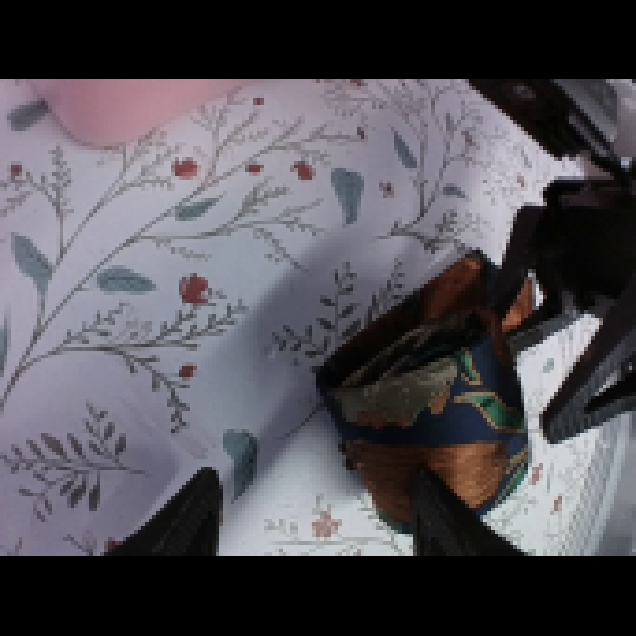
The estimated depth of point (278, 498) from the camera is twelve centimetres.
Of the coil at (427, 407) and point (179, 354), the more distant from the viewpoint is point (179, 354).
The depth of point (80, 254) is ten centimetres.
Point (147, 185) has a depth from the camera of twelve centimetres.
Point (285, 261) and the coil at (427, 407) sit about eight centimetres from each other.
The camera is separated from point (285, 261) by fourteen centimetres.
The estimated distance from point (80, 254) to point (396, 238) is fourteen centimetres.
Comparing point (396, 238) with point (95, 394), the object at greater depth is point (396, 238).
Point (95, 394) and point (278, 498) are eight centimetres apart.
